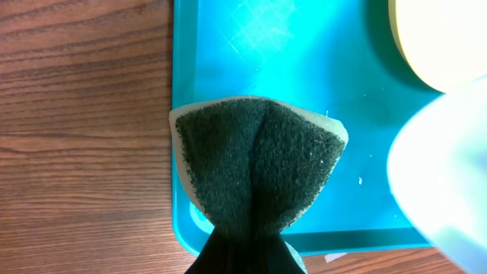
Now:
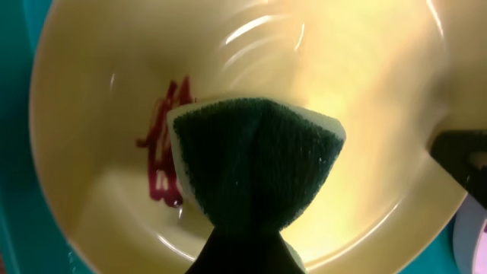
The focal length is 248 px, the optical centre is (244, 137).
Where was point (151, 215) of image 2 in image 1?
hidden
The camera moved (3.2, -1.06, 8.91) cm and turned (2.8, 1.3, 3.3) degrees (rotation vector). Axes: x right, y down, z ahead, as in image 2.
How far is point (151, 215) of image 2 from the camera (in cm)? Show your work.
Match in image 1: hidden, so can't triangulate
Depth by eye ≈ 10.4 cm
